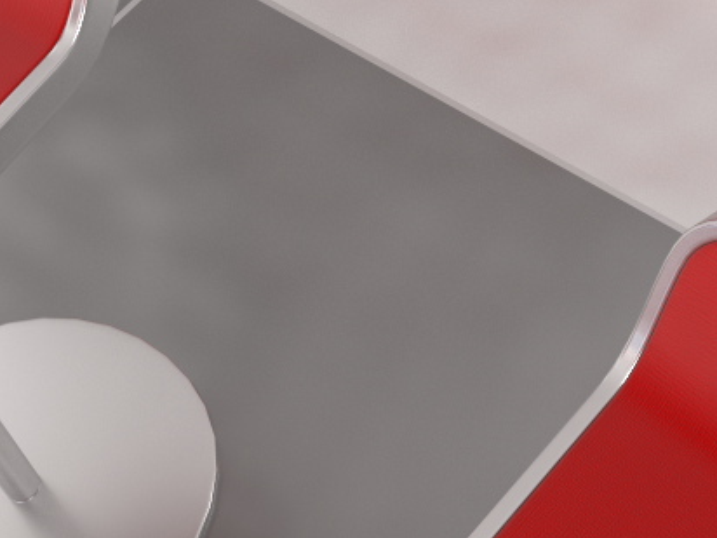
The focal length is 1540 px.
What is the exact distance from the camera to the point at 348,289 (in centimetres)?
186

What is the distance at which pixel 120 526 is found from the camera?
1.73 meters

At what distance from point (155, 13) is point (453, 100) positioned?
1.42ft

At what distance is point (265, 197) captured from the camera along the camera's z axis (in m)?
1.94

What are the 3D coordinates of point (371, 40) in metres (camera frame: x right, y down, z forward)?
(0.02, -0.30, 2.06)

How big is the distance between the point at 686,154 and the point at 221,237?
23.1 inches

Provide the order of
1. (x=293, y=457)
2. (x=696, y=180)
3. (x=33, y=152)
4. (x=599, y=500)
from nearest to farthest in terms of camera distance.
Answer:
(x=599, y=500) < (x=293, y=457) < (x=696, y=180) < (x=33, y=152)

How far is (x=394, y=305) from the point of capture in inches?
72.6

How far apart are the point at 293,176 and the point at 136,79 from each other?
27 cm

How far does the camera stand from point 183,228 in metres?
1.93

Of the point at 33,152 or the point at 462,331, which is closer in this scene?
the point at 462,331

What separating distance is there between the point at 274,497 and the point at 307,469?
0.05 m

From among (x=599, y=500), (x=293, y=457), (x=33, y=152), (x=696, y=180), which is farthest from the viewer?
(x=33, y=152)

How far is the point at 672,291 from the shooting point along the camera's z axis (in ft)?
2.98

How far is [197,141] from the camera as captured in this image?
2.00m

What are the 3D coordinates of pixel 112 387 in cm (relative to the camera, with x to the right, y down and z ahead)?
(-28, 13, 182)

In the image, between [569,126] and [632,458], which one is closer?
[632,458]

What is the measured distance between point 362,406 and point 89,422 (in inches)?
12.0

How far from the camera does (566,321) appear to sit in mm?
1807

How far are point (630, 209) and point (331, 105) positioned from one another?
1.36 feet

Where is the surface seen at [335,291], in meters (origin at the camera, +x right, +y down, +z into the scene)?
(-0.03, 0.03, 1.86)

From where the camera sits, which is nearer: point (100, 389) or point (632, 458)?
point (632, 458)

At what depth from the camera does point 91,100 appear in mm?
2052
